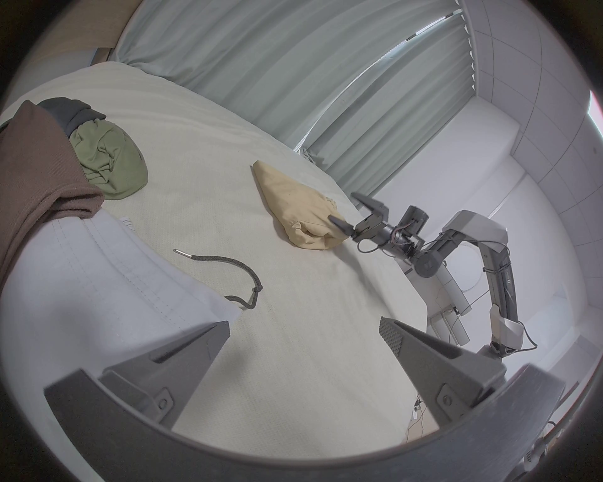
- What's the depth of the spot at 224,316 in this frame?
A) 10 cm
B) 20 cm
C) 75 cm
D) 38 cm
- A) 10 cm
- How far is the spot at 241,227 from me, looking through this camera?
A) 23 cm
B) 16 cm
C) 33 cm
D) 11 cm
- A) 23 cm
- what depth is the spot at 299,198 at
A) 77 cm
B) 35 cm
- B) 35 cm
